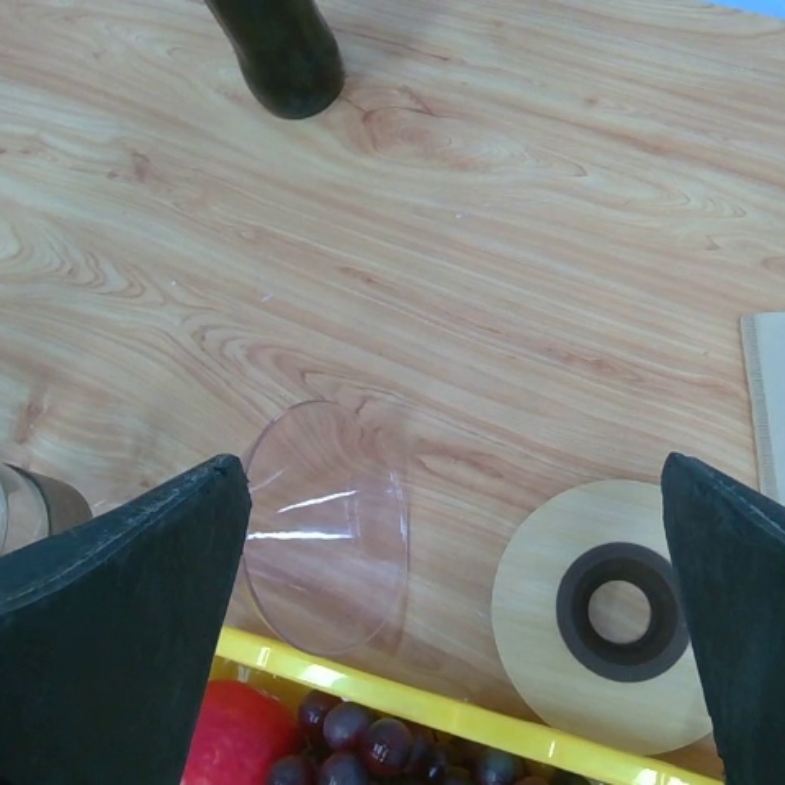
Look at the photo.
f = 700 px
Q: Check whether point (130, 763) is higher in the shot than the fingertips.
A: No.
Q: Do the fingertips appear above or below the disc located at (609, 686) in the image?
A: Above.
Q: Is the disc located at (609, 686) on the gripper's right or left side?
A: Right.
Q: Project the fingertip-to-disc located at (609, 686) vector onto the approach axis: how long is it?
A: 15 mm.
